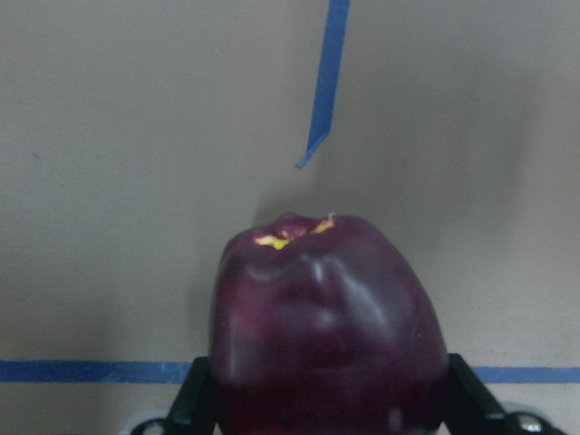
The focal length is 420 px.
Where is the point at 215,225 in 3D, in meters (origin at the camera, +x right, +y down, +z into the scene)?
(-0.034, 0.003, 0.187)

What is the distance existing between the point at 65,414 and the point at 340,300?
130 mm

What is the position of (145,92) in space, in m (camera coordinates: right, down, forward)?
(-0.061, -0.052, 0.174)

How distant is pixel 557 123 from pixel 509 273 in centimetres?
8.5

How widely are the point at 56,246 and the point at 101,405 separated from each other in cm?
7.2

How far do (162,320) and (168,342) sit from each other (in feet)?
0.034

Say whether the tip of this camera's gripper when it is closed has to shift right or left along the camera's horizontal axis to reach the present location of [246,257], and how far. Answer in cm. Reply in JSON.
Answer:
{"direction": "left", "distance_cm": 3.0}

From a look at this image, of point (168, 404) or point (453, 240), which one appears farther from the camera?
point (453, 240)

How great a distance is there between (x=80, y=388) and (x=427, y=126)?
199 mm

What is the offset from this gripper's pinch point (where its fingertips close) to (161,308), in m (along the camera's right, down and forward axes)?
(-0.070, -0.018, 0.025)

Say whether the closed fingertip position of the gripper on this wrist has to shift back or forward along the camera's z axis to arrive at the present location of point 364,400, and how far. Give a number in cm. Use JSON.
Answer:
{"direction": "back", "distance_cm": 2.2}

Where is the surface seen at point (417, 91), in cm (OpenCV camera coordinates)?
(6.1, -6.2, 20.4)

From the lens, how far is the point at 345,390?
138 mm

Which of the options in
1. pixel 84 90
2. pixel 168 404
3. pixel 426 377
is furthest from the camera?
pixel 168 404

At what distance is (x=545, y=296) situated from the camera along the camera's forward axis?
0.238m

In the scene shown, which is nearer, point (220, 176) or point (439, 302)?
point (220, 176)

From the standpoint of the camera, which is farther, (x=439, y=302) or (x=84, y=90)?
(x=439, y=302)

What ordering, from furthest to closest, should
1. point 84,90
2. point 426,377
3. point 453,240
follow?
point 453,240, point 84,90, point 426,377

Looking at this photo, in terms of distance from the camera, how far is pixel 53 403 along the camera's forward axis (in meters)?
0.177

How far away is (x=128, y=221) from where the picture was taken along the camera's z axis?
17.7cm

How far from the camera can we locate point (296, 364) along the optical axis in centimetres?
14.2

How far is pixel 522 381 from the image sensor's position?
24.1cm

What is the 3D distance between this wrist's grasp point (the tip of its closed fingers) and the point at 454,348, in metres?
0.101

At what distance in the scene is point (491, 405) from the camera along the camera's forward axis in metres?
0.114

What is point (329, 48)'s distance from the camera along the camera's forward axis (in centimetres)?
19.1

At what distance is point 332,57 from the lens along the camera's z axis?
0.192m

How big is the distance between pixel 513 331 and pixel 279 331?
159mm
